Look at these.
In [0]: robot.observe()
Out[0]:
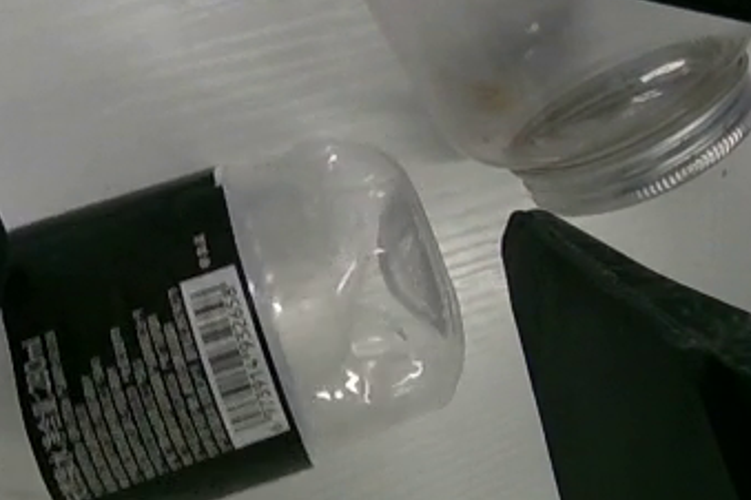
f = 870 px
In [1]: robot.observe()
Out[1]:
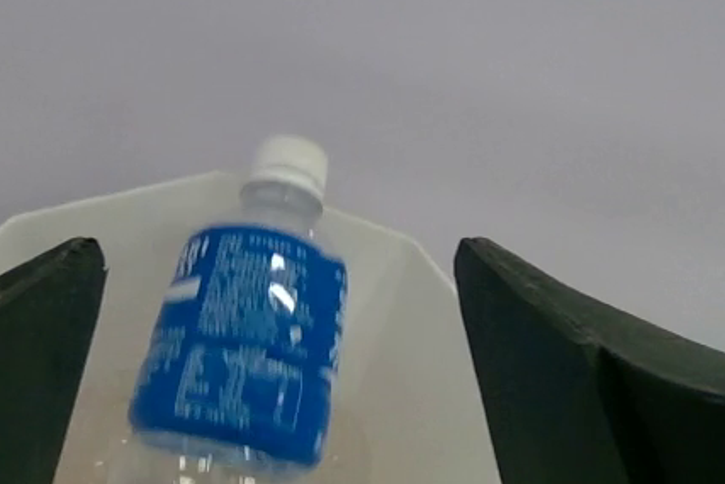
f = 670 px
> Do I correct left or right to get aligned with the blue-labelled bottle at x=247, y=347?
Left
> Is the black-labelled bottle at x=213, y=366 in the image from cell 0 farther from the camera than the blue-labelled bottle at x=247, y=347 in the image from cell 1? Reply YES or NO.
NO
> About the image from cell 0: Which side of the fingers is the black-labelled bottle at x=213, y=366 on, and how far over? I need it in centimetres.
Left by 0.6 cm
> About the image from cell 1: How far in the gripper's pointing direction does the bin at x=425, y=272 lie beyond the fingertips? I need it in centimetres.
5.8 cm
